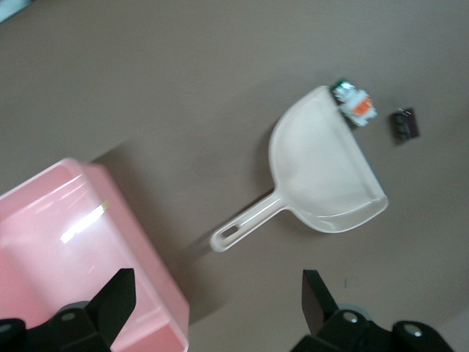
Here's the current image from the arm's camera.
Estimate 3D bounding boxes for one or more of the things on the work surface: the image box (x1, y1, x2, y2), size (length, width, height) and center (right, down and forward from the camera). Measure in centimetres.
- small black plastic object: [391, 108, 420, 141], [5.1, 3.1, 2.0], [29.5, -8.8, 48.4] cm
- white dustpan: [210, 87, 388, 252], [29.9, 23.4, 7.4], [8.6, 2.7, 45.6] cm

